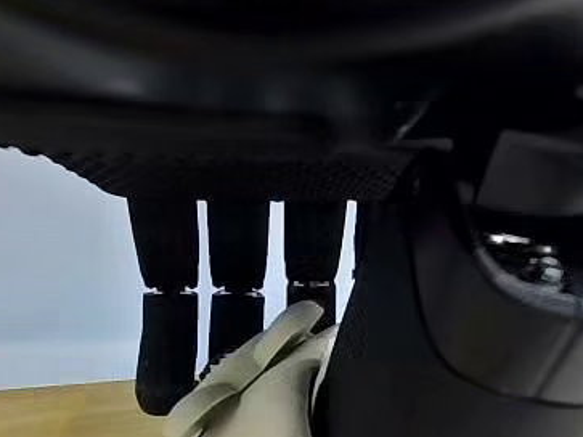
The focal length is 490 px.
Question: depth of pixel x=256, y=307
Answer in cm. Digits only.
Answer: 15

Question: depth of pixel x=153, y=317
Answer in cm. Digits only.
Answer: 14

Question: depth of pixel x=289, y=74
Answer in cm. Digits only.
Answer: 6

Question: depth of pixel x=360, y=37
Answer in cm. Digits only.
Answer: 5

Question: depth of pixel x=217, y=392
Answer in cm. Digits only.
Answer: 11

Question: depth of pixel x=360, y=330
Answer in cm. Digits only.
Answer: 7

